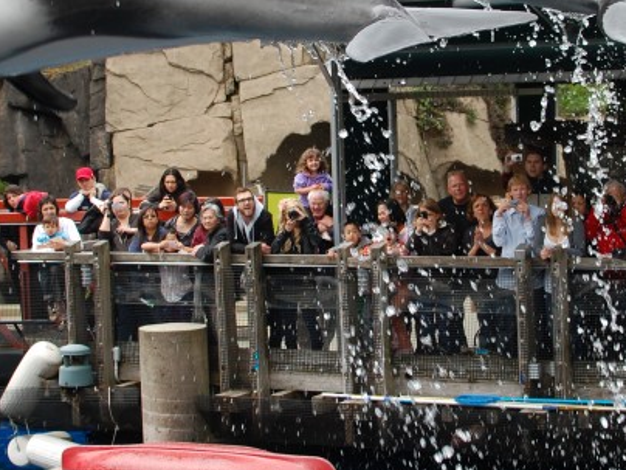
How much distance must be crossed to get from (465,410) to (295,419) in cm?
156

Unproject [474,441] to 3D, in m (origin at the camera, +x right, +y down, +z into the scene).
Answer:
(1.31, 1.67, 11.60)

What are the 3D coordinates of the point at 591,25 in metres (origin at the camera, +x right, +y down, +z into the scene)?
(2.71, -2.04, 13.84)

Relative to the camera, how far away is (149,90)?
2484 centimetres

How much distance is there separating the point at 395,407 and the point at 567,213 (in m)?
2.21

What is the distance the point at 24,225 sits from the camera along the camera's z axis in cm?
1452

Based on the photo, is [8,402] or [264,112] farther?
[264,112]

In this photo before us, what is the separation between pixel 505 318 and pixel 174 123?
14070 millimetres

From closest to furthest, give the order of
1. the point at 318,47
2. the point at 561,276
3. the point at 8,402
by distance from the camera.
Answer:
the point at 318,47 < the point at 561,276 < the point at 8,402

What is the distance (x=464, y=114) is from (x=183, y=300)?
44.5 feet

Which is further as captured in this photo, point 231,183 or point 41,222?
point 231,183

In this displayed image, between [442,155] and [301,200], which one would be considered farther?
[442,155]

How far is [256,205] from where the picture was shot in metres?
12.9

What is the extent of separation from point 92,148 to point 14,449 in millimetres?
11772

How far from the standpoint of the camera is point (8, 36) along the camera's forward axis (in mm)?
6270

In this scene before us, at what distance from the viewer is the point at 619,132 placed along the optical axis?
56.5 ft

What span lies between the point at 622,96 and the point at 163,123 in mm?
8242

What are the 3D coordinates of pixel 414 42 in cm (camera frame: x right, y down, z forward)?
(43, -82, 608)

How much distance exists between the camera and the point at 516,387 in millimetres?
11538

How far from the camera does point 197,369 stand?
488 inches

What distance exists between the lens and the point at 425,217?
12.0m

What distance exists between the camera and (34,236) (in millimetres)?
13740

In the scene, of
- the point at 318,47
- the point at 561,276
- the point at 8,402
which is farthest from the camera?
the point at 8,402
